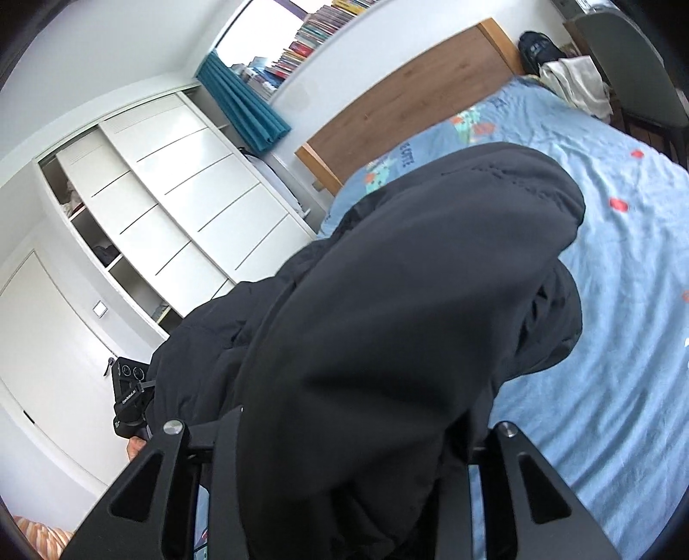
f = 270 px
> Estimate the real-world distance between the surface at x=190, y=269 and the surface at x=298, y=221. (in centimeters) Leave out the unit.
87
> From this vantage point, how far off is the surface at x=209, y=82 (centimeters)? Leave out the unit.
138
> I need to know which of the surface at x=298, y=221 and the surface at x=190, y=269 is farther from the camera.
surface at x=298, y=221
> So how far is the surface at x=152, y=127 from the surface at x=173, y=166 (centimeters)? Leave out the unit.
38
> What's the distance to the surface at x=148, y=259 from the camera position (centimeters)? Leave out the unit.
105
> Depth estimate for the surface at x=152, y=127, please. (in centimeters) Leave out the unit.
112
